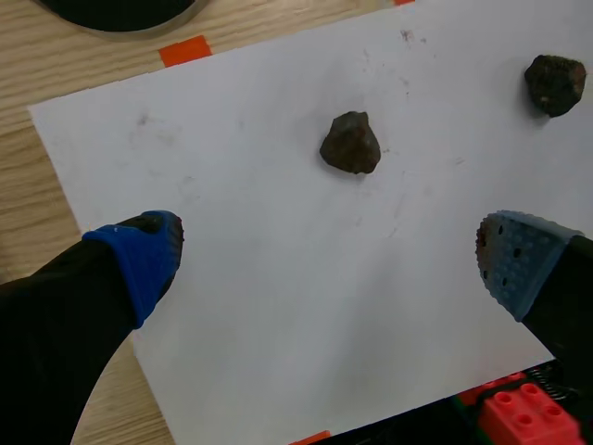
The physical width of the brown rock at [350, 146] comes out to 2.4 centimeters.
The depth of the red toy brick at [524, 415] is 20.4 centimeters.
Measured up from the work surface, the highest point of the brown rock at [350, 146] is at 2.0 centimeters.
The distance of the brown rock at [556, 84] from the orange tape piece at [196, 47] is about 15.7 centimeters.
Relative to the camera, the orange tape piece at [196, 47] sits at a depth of 15.0 centimeters.
